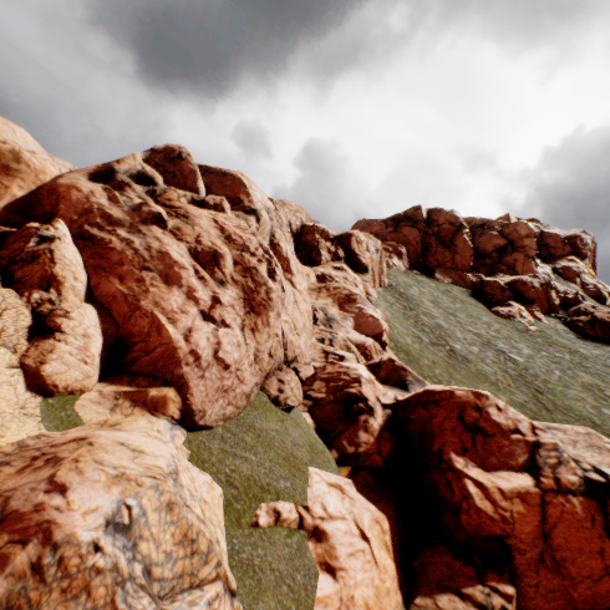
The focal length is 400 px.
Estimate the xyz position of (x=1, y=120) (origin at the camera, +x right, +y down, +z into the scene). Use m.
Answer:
(-58.92, -35.80, 73.48)

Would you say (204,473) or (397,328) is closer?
(204,473)

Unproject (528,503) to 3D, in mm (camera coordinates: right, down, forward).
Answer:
(6182, 5580, 11565)

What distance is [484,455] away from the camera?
12.7m

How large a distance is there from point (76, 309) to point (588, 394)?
4426cm

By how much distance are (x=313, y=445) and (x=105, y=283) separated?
772 centimetres

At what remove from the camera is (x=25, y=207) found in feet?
37.4

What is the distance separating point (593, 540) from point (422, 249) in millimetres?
54069

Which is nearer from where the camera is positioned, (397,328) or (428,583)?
(428,583)

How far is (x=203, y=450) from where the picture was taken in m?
9.36

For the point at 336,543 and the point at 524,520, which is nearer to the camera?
the point at 336,543

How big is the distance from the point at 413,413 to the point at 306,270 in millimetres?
21195

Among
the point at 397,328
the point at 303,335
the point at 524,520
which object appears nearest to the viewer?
the point at 524,520

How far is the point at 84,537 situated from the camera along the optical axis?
4.12 m

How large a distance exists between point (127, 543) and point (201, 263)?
347 inches

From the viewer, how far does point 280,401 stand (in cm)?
1266

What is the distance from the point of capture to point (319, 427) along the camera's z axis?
1368 centimetres

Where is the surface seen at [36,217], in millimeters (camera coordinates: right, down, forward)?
(-8040, -2618, 11305)

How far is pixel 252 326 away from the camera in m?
12.3

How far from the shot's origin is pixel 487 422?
13258 mm

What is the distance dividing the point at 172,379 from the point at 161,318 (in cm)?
162

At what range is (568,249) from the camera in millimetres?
80581

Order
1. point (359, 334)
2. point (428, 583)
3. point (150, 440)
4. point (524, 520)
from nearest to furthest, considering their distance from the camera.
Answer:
point (150, 440) < point (428, 583) < point (524, 520) < point (359, 334)
